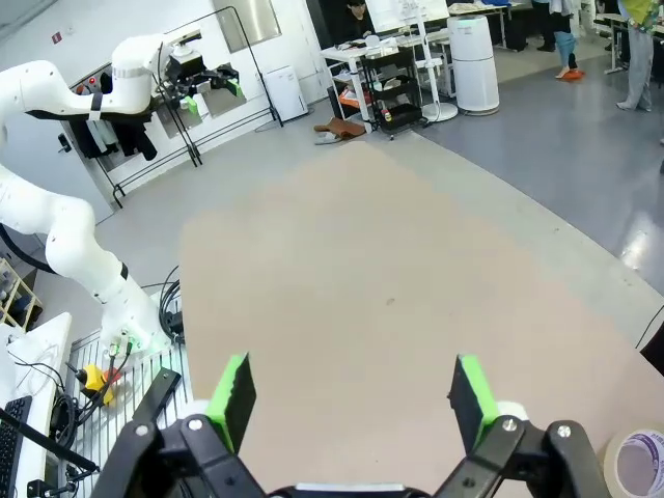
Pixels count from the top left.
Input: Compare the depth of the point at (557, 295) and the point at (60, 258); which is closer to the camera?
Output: point at (557, 295)
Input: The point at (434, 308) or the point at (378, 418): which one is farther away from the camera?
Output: point at (434, 308)
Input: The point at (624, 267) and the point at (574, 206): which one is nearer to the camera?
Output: point at (624, 267)
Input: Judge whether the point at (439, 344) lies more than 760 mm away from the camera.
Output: no
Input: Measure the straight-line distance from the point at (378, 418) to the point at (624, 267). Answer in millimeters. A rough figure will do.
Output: 1699
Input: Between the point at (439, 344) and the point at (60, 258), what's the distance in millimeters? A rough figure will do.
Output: 710
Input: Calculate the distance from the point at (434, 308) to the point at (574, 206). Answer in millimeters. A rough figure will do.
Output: 1826
